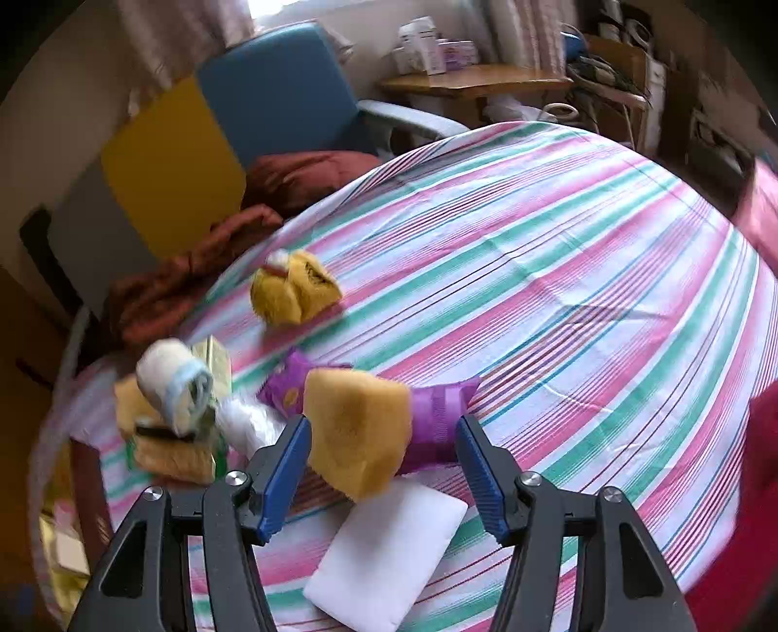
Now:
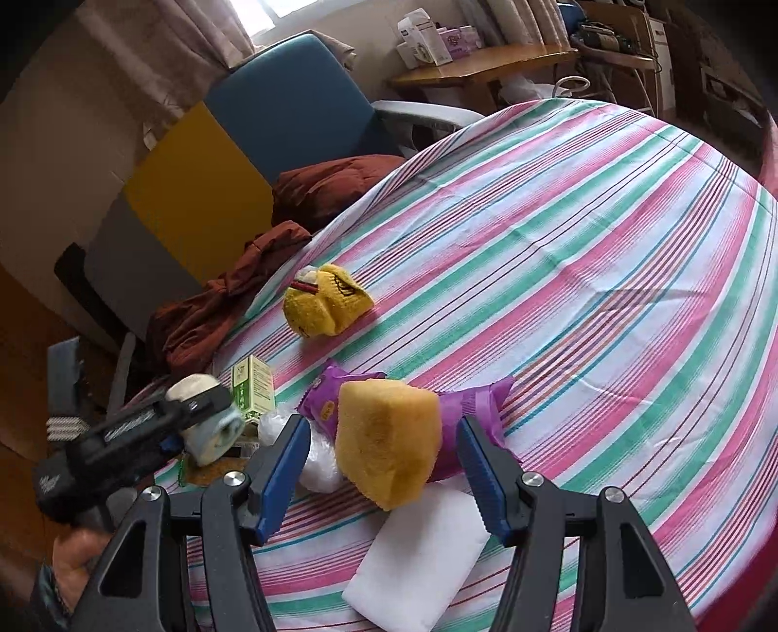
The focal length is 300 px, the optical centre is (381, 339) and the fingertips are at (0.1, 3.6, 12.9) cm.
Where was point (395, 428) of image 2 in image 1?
[368, 420]
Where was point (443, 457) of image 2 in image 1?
[410, 451]
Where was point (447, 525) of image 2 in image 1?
[414, 521]
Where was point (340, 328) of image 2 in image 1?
[305, 317]
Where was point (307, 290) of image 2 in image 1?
[277, 275]
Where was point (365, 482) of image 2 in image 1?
[333, 473]
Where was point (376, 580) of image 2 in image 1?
[340, 577]
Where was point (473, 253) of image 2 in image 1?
[446, 257]
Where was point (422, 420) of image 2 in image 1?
[392, 413]
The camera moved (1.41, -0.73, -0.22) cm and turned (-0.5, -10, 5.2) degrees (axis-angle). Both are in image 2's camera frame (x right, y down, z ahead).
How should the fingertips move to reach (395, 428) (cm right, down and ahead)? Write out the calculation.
Match in image 1: (368, 420)
Lens distortion: small
With the camera's turn undone = (368, 420) rotated by (0.5, 10, -5.2) degrees = (428, 416)
Disparity in x = 428 - 395 = 33 px
Pixels from centre = 428 - 381 = 47 px
Depth = (focal length × move right - pixels from centre × move ahead) / disparity = (300 × 1.41 - 47 × (-0.22)) / 33 = (423 - (-10.34)) / 33 = 433.34 / 33 = 13.1 cm
Right of the camera = (x - centre x) × depth / focal length = (395 - 381) × 13.1 / 300 = 0.6 cm
Down from the camera = (y - centre y) × depth / focal length = (428 - 339) × 13.1 / 300 = 3.9 cm
From the fingertips = (right, down, depth) - fingertips = (0.6, 3.9, 13.1) - (0.1, 3.6, 12.9) = (0.5, 0.3, 0.2) cm
If I closed now, would that point be between the fingertips? yes
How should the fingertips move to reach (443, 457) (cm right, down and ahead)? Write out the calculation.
Match in image 1: (410, 451)
Lens distortion: small
With the camera's turn undone = (410, 451) rotated by (0.5, 10, -5.2) degrees = (474, 446)
Disparity in x = 474 - 443 = 31 px
Pixels from centre = 474 - 381 = 93 px
Depth = (focal length × move right - pixels from centre × move ahead) / disparity = (300 × 1.41 - 93 × (-0.22)) / 31 = (423 - (-20.46)) / 31 = 443.46 / 31 = 14.3 cm
Right of the camera ≈ 3.1 cm
Down from the camera ≈ 6.0 cm
From the fingertips = (right, down, depth) - fingertips = (3.1, 6.0, 14.3) - (0.1, 3.6, 12.9) = (3.0, 2.4, 1.4) cm
If I closed now, would that point be between the fingertips? no
